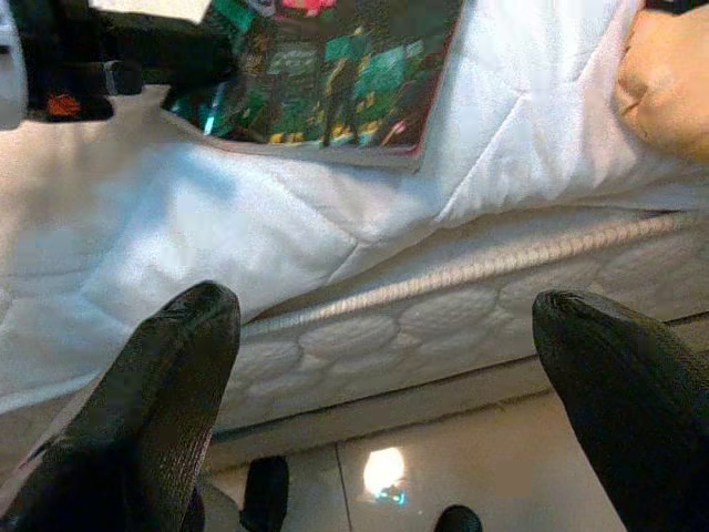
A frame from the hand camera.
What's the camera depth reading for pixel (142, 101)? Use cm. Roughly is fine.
24
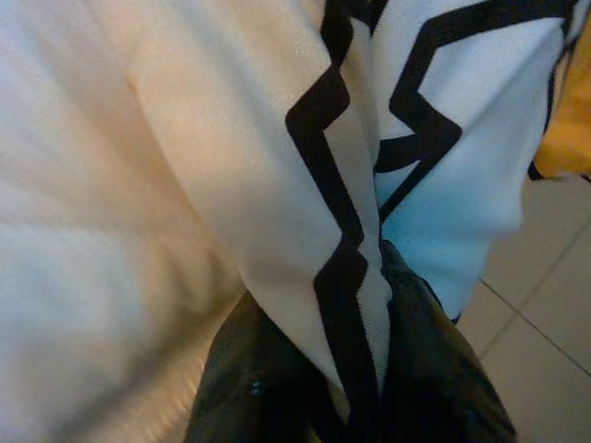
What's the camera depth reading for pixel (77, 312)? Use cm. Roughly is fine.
8
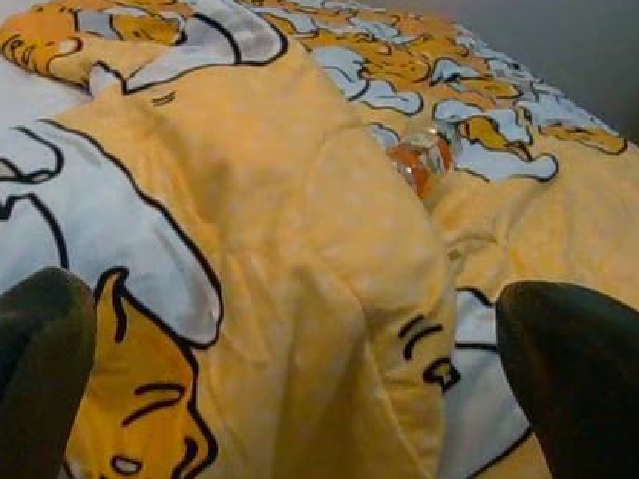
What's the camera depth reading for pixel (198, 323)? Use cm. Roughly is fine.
40
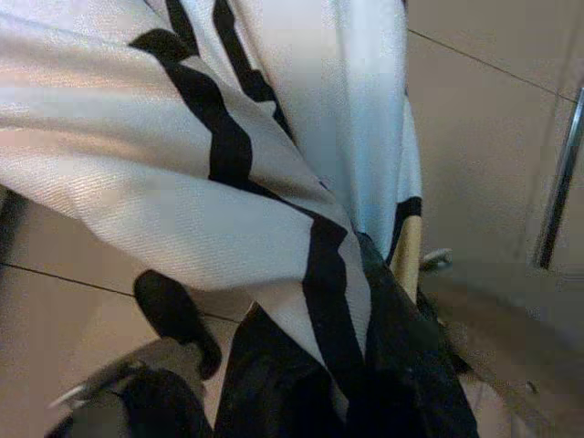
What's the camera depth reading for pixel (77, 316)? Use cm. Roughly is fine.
54
